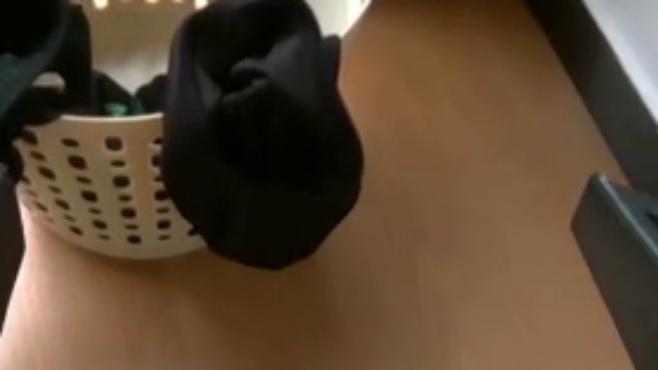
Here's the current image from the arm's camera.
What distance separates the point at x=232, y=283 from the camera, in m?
0.813

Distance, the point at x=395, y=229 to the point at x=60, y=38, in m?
0.469

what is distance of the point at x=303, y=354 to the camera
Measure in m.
0.784

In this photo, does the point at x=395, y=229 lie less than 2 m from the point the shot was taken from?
Yes

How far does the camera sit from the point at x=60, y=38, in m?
0.523

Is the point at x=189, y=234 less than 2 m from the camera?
Yes

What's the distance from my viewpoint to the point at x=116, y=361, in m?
0.742

